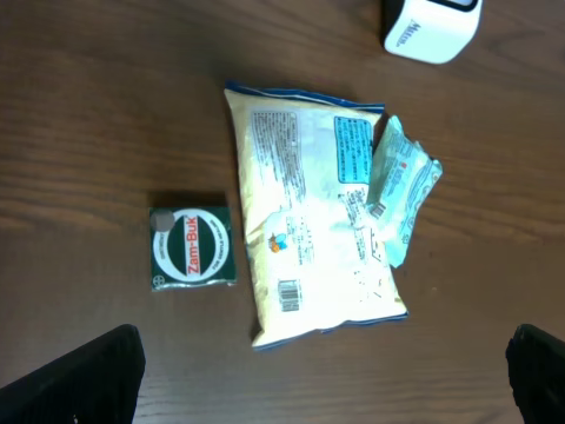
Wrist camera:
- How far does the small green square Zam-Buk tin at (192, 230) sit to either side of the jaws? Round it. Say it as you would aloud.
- Left: ten centimetres.
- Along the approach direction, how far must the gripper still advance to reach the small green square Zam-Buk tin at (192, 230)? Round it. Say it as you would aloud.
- Nineteen centimetres.
